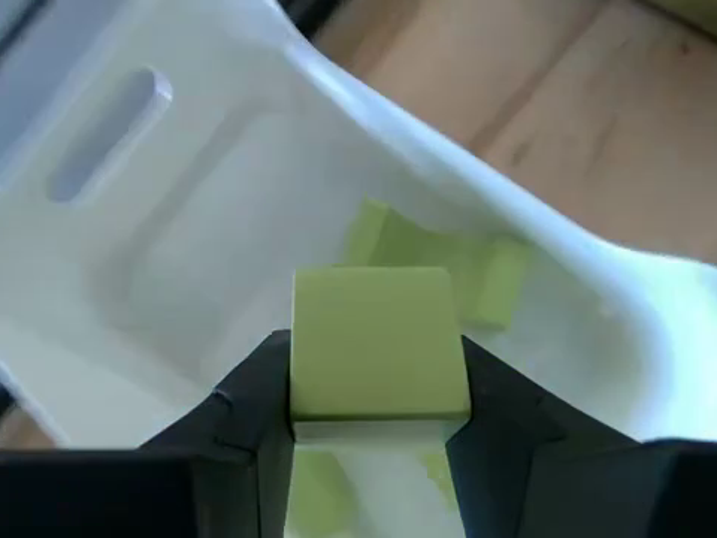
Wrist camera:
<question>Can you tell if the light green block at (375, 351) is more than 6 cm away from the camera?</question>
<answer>Yes</answer>
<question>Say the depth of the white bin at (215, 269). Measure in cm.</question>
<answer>Approx. 20.9 cm</answer>
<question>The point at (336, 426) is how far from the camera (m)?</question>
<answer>Approx. 0.082 m</answer>
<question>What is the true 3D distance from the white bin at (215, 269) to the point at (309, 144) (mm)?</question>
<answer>Approx. 69 mm</answer>
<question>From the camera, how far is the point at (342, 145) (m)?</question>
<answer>Approx. 0.206 m</answer>
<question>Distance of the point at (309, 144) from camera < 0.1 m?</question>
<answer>No</answer>
